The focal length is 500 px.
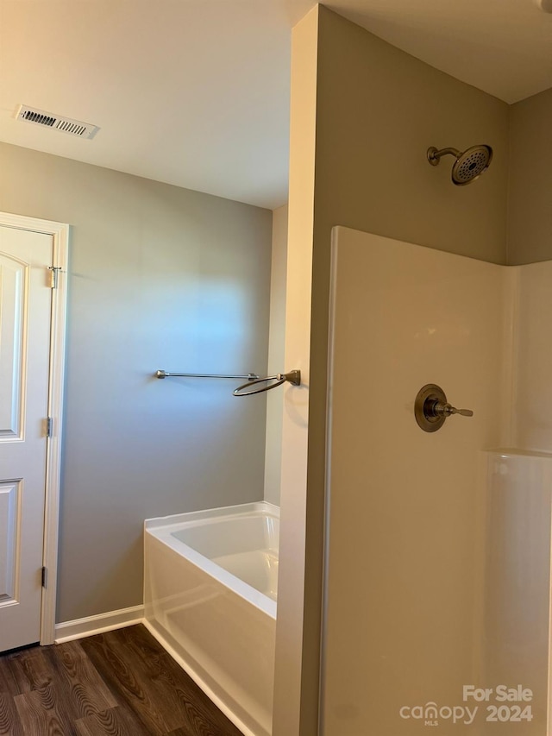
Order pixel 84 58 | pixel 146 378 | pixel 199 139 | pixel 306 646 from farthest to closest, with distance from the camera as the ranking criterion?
pixel 146 378, pixel 199 139, pixel 84 58, pixel 306 646

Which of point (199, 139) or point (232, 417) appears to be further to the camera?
point (232, 417)

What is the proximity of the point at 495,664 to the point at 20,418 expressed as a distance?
7.26ft

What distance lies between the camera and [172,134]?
221 centimetres

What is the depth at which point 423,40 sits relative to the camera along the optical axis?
1.57 metres

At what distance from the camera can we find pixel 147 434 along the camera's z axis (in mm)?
2734

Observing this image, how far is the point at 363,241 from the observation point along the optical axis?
1499 mm

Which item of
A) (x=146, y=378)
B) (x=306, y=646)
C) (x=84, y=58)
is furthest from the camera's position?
(x=146, y=378)

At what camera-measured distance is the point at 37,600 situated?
2414mm

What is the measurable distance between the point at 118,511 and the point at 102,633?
2.00ft

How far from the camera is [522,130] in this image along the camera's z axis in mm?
1896

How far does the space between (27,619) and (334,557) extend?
178 cm

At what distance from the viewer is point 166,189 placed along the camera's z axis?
9.18 feet

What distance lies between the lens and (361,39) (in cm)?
153

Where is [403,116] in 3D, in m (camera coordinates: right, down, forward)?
(0.41, -0.81, 1.62)

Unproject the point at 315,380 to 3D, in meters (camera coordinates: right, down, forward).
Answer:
(0.11, 0.03, 1.43)

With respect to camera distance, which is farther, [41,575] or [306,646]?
[41,575]

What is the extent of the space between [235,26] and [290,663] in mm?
1864

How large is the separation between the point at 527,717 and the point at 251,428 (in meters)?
1.95

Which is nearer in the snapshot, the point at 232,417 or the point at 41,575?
the point at 41,575

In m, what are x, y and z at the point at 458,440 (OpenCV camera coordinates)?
(0.63, 0.25, 1.73)

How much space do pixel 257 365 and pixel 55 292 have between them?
1.26 meters

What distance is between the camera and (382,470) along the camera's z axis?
1533 millimetres
